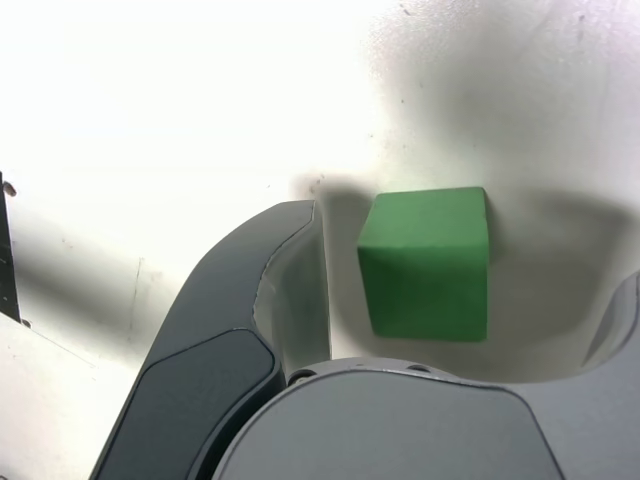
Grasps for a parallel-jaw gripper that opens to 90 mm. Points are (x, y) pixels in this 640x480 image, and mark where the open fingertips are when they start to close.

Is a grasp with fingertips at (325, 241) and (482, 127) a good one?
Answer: No

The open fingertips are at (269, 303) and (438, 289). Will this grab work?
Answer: No

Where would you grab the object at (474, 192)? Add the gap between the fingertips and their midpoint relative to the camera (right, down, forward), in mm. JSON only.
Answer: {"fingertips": [[346, 186], [511, 294]], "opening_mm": 77, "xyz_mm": [43, 0, 149]}

